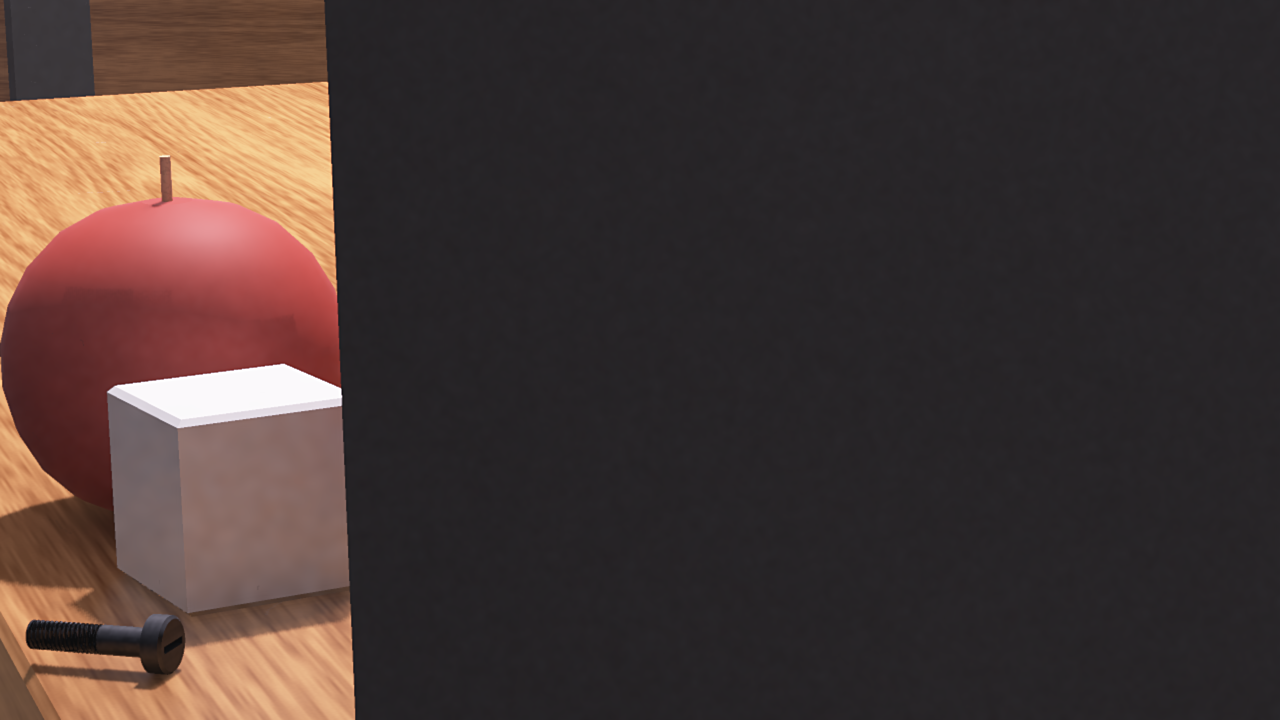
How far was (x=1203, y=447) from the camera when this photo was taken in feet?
0.98

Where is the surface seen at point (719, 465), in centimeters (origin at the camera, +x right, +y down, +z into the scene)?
(0.8, 1.1, 33.1)

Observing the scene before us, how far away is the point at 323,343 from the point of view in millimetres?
701

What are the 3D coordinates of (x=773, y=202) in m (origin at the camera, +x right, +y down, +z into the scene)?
(0.014, -0.016, 0.321)

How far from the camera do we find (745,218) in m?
0.32

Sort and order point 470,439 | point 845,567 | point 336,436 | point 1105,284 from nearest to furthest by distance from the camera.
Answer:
point 1105,284
point 845,567
point 470,439
point 336,436

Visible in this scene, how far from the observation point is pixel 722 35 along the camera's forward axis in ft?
1.05

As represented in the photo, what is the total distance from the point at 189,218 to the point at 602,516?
373 millimetres

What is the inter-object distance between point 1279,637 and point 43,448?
0.44 meters

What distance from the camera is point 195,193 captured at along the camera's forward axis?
1209 millimetres

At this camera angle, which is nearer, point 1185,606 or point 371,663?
point 1185,606

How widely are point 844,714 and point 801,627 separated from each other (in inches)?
0.40

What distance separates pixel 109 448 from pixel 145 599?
4.6cm

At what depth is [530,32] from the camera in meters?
0.33

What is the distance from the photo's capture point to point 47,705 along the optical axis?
1.925 feet

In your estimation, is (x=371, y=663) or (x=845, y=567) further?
(x=371, y=663)

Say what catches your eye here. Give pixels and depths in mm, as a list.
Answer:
- cube (230, 488): 638 mm

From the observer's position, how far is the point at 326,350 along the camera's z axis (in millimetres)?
702
